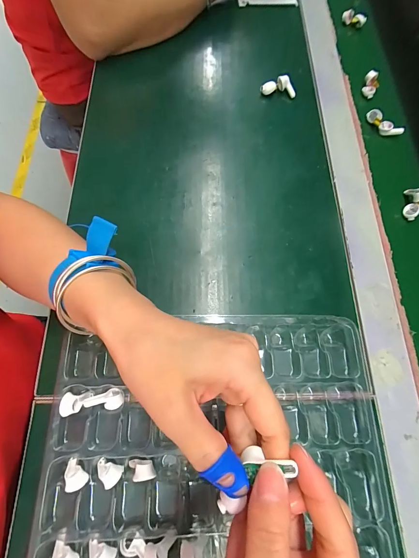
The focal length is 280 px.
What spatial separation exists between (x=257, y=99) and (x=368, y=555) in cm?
48.3

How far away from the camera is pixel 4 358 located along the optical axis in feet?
0.795

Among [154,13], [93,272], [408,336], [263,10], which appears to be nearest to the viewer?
[93,272]

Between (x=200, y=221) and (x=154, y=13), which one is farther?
(x=154, y=13)

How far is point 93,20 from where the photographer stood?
1.077ft

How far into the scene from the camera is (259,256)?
0.297m

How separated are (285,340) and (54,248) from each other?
216 mm

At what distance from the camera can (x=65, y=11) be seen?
33.1cm

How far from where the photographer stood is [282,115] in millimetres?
367

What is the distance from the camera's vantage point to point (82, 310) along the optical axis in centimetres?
18.4

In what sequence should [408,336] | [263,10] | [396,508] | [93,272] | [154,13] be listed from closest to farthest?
[93,272] → [396,508] → [408,336] → [154,13] → [263,10]

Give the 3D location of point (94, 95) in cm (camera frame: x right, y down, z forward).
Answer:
(-17.1, -27.2, 41.6)

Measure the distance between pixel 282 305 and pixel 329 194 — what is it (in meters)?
0.147

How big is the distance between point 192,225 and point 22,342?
231 millimetres

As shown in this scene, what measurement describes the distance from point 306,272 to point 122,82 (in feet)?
1.230

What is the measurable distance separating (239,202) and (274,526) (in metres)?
0.276

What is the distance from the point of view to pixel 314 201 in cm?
32.0

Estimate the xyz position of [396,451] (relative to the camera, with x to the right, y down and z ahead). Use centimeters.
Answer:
(16.1, 14.9, 24.1)

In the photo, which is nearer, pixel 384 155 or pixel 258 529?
pixel 258 529

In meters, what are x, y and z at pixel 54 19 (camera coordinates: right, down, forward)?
(-0.236, -0.395, 0.427)

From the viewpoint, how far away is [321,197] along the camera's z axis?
0.322 metres

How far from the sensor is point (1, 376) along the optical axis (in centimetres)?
22.2
